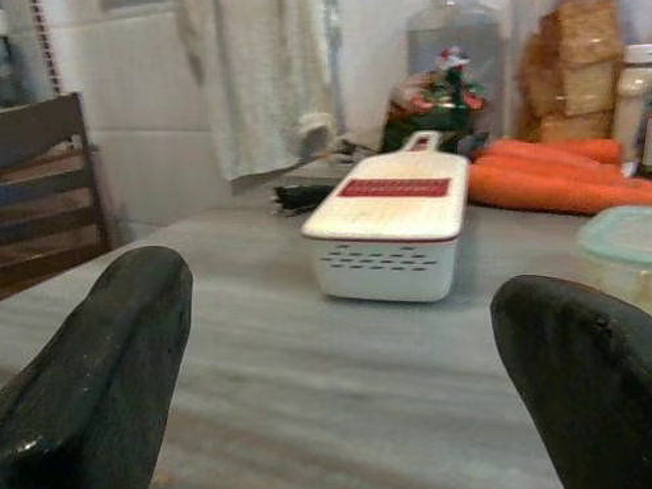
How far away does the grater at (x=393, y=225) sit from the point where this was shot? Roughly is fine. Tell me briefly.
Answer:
34cm.
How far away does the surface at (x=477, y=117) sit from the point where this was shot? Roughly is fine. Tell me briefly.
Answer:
60cm.
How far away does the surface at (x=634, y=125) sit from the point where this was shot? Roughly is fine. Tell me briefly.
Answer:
58cm.
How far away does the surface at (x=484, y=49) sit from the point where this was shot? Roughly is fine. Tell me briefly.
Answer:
67cm.
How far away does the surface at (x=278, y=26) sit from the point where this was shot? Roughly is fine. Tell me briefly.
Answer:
84cm.
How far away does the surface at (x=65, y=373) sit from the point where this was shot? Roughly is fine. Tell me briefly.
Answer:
6cm.
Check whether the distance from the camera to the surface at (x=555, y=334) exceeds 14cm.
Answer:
No
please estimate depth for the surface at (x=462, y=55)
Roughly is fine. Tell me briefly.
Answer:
It's about 62cm away.
